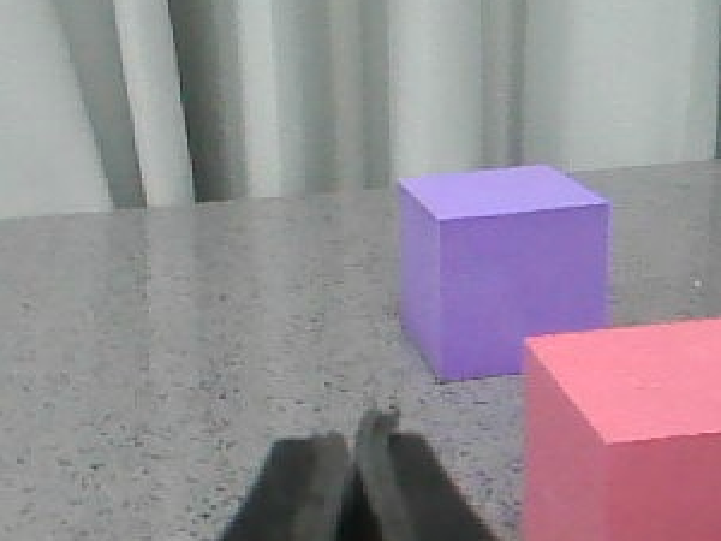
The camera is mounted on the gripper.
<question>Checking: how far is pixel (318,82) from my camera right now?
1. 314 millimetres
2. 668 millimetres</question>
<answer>2</answer>
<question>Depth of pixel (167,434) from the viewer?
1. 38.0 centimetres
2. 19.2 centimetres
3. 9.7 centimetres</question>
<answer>1</answer>
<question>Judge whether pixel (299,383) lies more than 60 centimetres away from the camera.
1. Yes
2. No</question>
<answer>2</answer>
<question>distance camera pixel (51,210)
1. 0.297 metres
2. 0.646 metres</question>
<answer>2</answer>
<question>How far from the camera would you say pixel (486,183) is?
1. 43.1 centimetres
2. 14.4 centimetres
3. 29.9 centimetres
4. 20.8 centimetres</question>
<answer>1</answer>
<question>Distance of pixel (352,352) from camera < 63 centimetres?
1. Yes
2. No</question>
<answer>1</answer>
